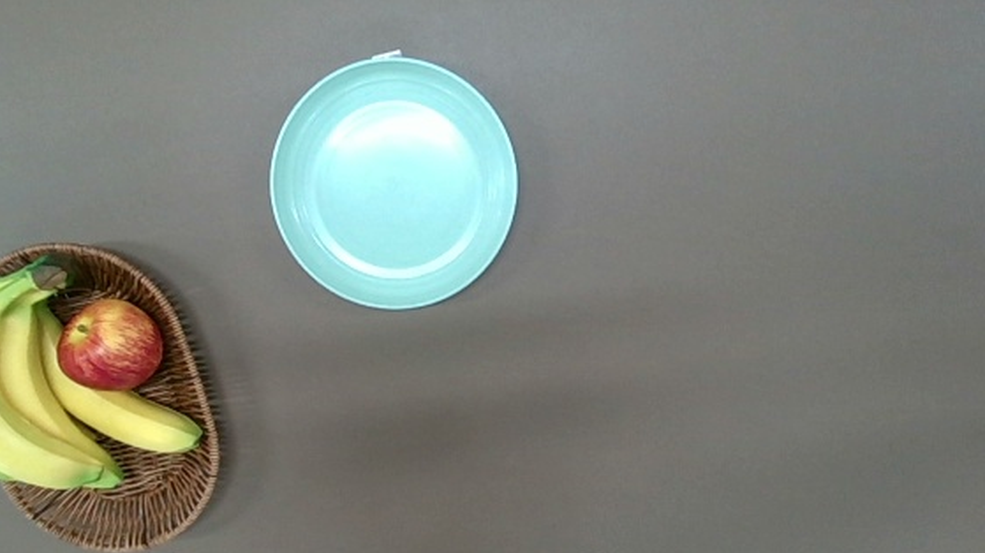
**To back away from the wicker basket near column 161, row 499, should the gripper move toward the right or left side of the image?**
right

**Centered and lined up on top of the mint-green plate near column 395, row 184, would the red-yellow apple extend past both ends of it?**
no

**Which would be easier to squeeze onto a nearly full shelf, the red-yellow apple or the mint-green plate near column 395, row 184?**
the red-yellow apple

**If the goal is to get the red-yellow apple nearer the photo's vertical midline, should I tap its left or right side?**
left

